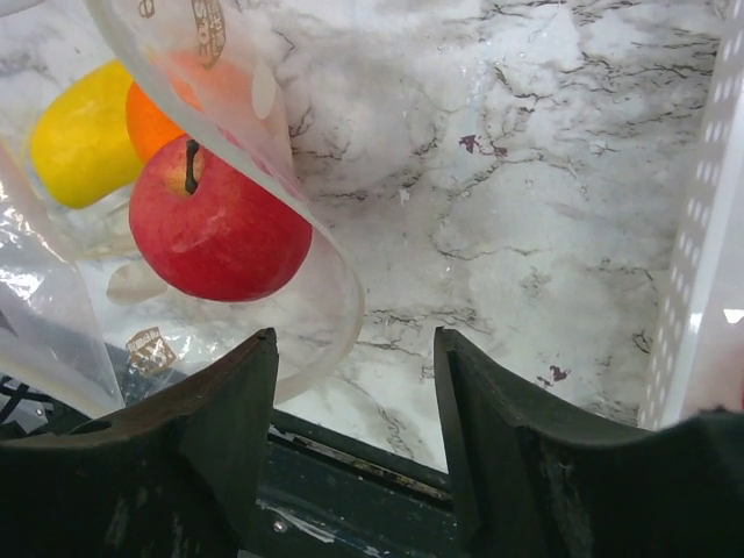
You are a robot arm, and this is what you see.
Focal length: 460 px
Pushing the white basket at pixel 688,355 leftward: does that bring it nearer the image centre?

Yes.

If the right half of the photo were blacked out, could you still see the orange fruit at pixel 151,128?

Yes.

If the centre marker had to be moved to sit on the white basket at pixel 688,355, should the marker go left or right?

Right.

